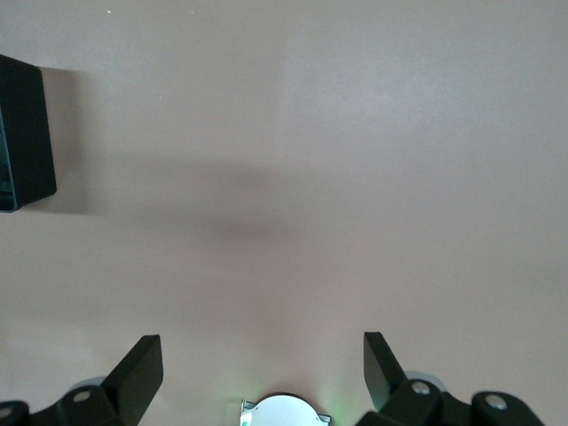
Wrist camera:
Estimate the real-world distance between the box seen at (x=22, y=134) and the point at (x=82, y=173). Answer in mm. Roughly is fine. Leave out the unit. 108
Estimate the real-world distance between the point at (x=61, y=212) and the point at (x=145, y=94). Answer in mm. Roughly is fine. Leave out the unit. 284
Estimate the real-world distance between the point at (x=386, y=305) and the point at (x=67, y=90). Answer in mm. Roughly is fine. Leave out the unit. 684
